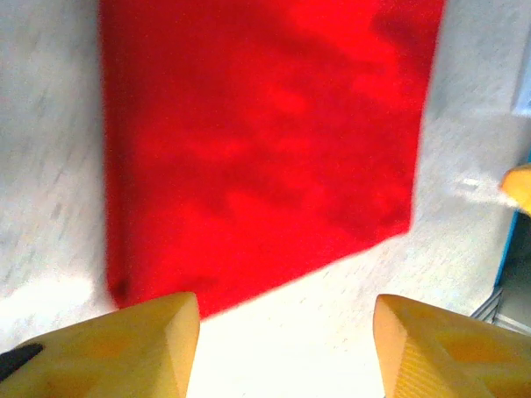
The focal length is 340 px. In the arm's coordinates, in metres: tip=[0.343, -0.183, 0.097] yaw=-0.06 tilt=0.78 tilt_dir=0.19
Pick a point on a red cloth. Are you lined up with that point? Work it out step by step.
Red cloth: pixel (264, 97)
Going straight down, the gripper lands at: (179, 240)
Gap right in the image ≈ 0.046 m
Gap up in the image ≈ 0.054 m
Image right, in the arm's axes = (cos(yaw), sin(yaw)) = (cos(-0.06), sin(-0.06)) = (0.998, -0.060)
Image up, in the arm's axes = (-sin(yaw), cos(yaw)) = (0.060, 0.998)
Move = gap right × image right + gap up × image up = 0.046 × (0.998, -0.060) + 0.054 × (0.060, 0.998) = (0.049, 0.051) m
Goal = tip + move = (0.343, -0.183) + (0.049, 0.051) = (0.392, -0.132) m
Distance to move = √(0.049² + 0.051²) = 0.071 m
Lined up (within 0.02 m)? 0.071 ≥ 0.02, so no
